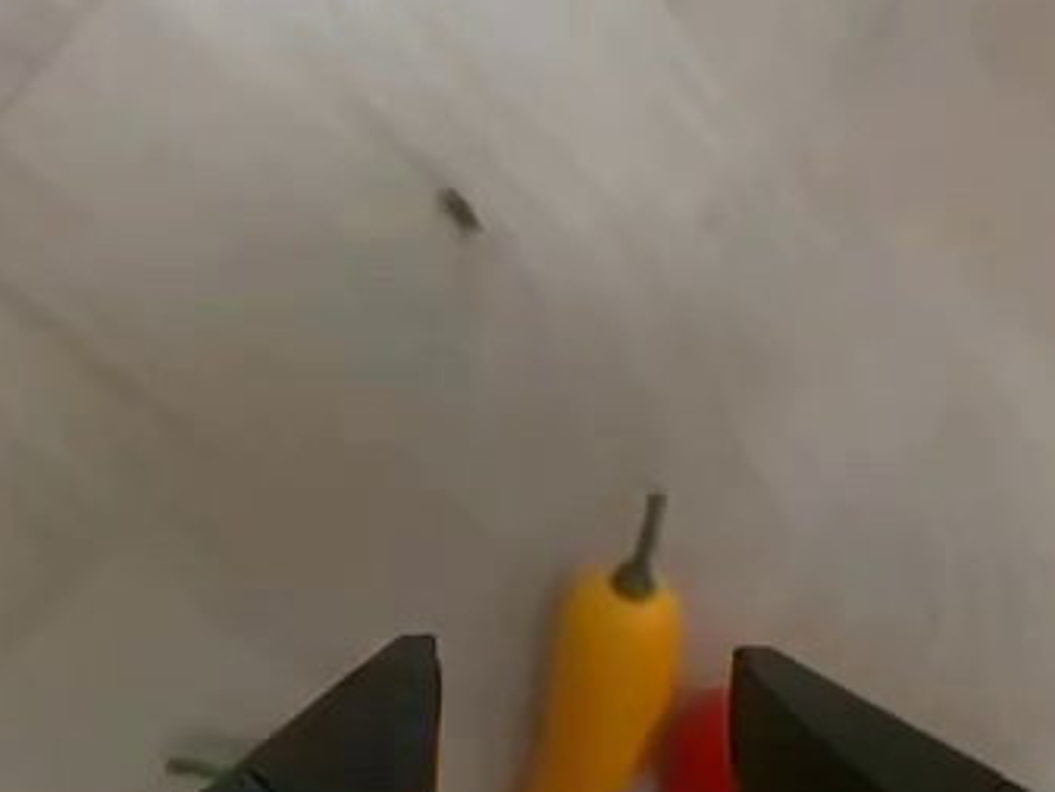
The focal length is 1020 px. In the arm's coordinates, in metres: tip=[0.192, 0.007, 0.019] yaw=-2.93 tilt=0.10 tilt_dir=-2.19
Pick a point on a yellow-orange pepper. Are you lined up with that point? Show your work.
Yellow-orange pepper: pixel (586, 718)
Going straight down, the gripper lands at: (566, 589)
Error right in the image ~ 0.003 m
Error up in the image ~ -0.016 m
Image right, in the arm's axes = (cos(yaw), sin(yaw)) = (cos(-2.93), sin(-2.93)) = (-0.978, -0.210)
Image up, in the arm's axes = (-sin(yaw), cos(yaw)) = (0.210, -0.978)
Move = error right * image right + error up * image up = 0.003 * (-0.978, -0.210) + (-0.016) * (0.210, -0.978) = (-0.006, 0.015) m
New position = tip + move = (0.192, 0.007) + (-0.006, 0.015) = (0.186, 0.022) m
Distance to move = sqrt((-0.006)**2 + 0.015**2) = 0.016 m
Lined up (within 0.02 m)? 0.016 < 0.02, so yes
